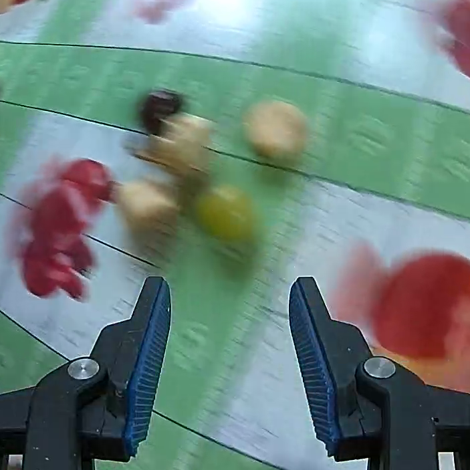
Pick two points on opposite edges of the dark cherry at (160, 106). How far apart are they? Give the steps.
Physical span ~ 2.4 cm
Edge pixels: (142, 123), (175, 92)
Apparent span = sqrt((175 - 142)**2 + (123 - 92)**2) = 45 px
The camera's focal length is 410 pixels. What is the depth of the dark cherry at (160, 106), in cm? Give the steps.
Depth = focal length * physical span / apparent span = 410 * 2.4 / 45 = 21.9 cm
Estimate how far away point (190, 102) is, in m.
0.238
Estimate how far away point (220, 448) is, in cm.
16.3
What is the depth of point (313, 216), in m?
0.193
